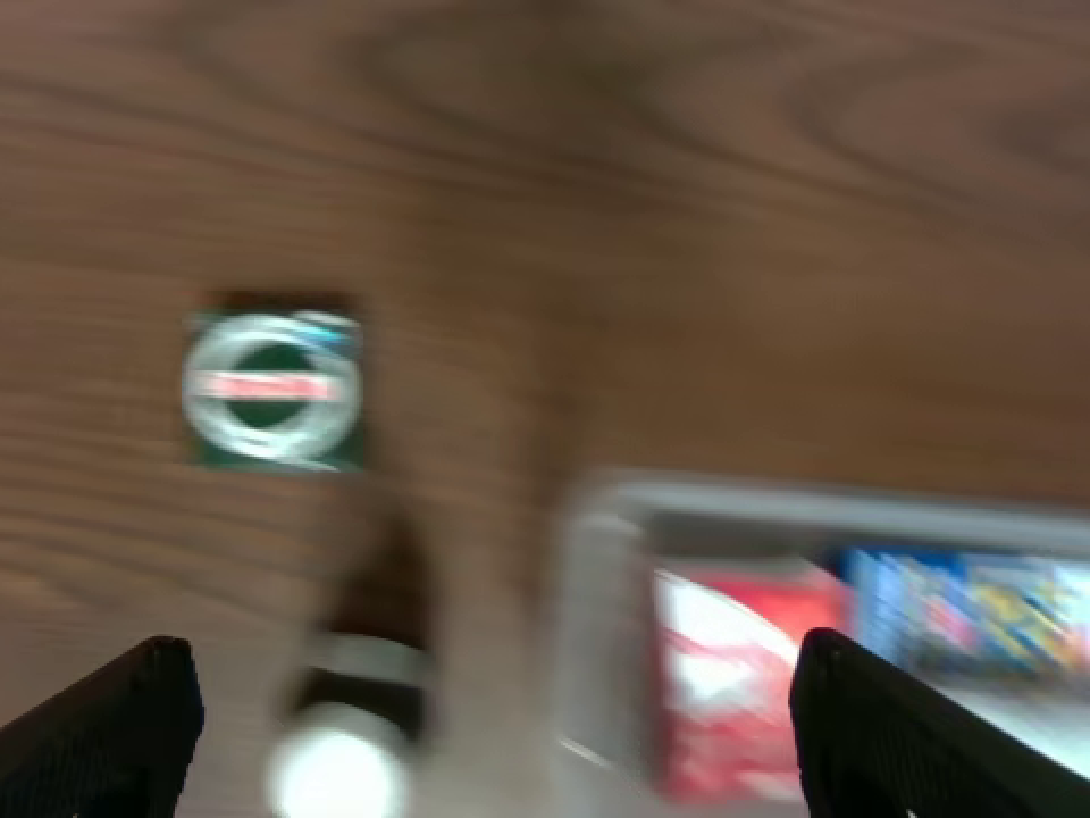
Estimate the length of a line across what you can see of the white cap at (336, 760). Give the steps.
Actual size ≈ 3.7 cm
Opposite edges: (271, 760), (405, 760)
Size in the image = 405 - 271 = 134 px
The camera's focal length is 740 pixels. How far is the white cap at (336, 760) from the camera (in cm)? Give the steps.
Distance = focal length · actual size / size in the image = 740 · 3.7 / 134 = 20.4 cm
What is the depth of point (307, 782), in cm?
19.3
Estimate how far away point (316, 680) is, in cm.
25.1
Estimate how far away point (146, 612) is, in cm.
30.1
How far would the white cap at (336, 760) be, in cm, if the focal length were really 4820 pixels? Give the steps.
Distance = focal length · actual size / size in the image = 4820 · 3.7 / 134 = 133.1 cm
